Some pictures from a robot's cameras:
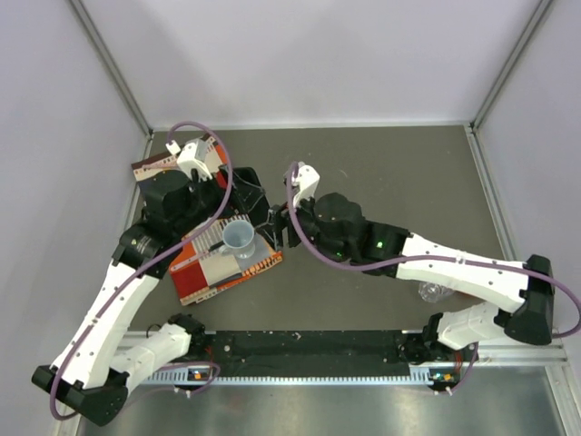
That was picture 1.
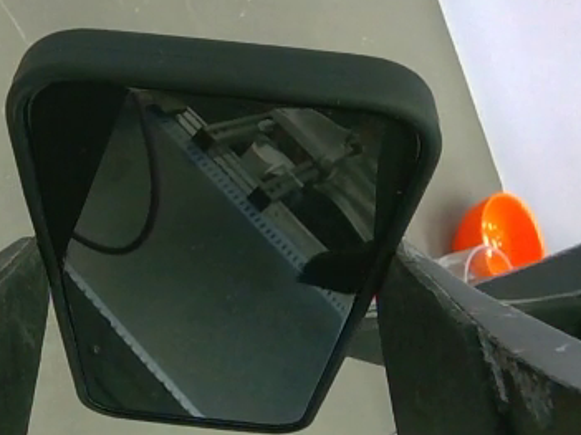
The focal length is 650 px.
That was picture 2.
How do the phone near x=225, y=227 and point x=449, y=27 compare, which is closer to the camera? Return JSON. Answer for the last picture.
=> {"value": "phone near x=225, y=227"}
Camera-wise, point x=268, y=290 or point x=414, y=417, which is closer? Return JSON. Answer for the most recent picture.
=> {"value": "point x=414, y=417"}
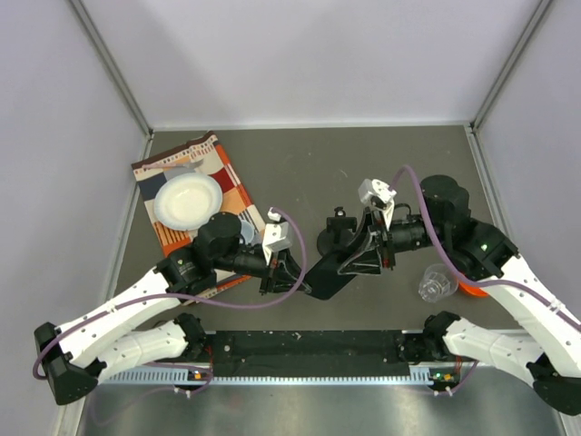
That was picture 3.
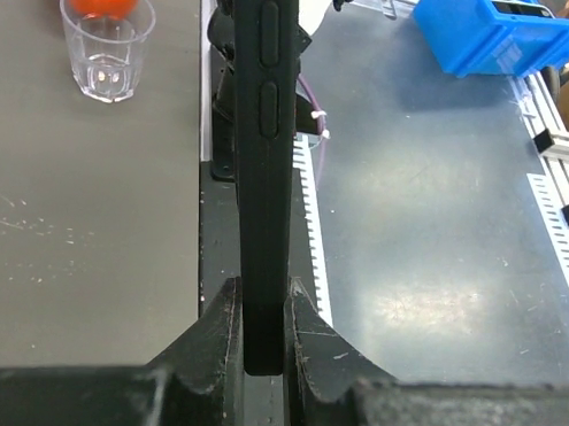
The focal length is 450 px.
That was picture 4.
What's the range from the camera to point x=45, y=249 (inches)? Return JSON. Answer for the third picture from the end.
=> {"value_in": 5.2}
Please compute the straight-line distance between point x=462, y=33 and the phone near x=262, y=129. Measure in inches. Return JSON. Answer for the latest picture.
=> {"value_in": 26.6}
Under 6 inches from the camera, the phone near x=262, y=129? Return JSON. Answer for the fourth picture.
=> {"value": true}
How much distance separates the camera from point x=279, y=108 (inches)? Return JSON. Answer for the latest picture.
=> {"value_in": 3.5}
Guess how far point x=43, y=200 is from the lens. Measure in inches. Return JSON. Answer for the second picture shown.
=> {"value_in": 4.8}
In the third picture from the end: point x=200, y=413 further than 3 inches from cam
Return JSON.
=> {"value": true}
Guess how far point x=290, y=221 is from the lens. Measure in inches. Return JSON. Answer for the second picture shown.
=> {"value_in": 5.1}
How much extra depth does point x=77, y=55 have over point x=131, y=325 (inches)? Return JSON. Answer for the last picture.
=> {"value_in": 2.2}
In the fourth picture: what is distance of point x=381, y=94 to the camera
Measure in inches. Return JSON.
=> {"value_in": 24.9}
